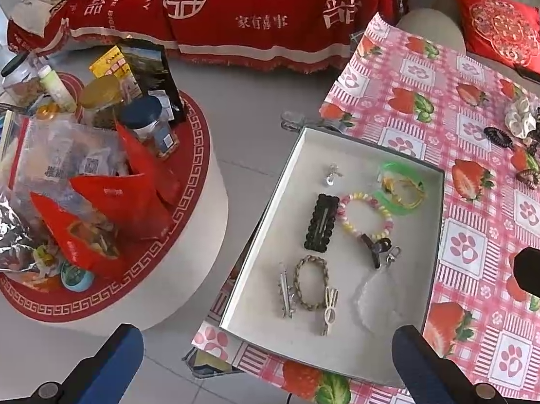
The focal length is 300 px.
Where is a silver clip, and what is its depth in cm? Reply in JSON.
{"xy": [286, 291], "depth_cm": 33.0}
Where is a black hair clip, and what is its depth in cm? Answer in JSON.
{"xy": [324, 214], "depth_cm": 36.3}
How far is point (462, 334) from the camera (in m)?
0.304
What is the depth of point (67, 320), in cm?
54.3
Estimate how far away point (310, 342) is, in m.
0.312
